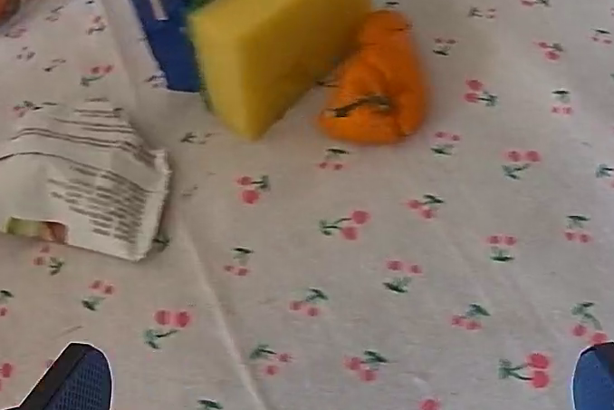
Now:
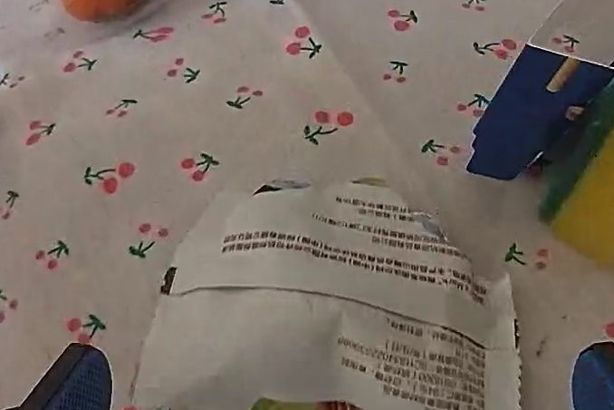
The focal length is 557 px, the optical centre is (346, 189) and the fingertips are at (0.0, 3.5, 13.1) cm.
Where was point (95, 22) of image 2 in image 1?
out of view
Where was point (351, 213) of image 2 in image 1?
[77, 116]
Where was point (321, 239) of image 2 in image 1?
[51, 129]
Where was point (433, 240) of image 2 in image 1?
[119, 126]
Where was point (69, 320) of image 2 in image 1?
out of view
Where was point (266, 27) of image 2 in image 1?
[79, 19]
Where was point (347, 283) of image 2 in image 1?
[55, 148]
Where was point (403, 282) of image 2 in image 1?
[90, 148]
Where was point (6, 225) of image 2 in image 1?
out of view
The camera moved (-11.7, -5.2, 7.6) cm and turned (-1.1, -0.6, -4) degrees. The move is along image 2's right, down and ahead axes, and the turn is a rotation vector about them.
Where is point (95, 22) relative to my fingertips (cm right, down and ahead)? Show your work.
Same point in image 1: out of view, so can't triangulate
Depth by eye ≈ 21.6 cm
Right of the camera ≈ -10.8 cm
Down from the camera ≈ -7.2 cm
Offset = (right, down, depth) - fingertips = (-10.8, -7.2, 21.6) - (0.0, 3.5, 13.1) = (-10.8, -10.7, 8.5) cm
If I closed now, would that point be between the fingertips? no
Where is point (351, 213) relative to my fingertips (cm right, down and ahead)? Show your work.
Same point in image 1: (77, 116)
Lens distortion: too large to triangulate
Depth by eye ≈ 14.9 cm
Right of the camera = (x - centre x) × depth / focal length = (351 - 346) × 14.9 / 557 = 0.1 cm
Down from the camera = (y - centre y) × depth / focal length = (213 - 189) × 14.9 / 557 = 0.6 cm
Offset = (right, down, depth) - fingertips = (0.1, 0.6, 14.9) - (0.0, 3.5, 13.1) = (0.1, -2.9, 1.8) cm
If I closed now, would that point be between the fingertips? no
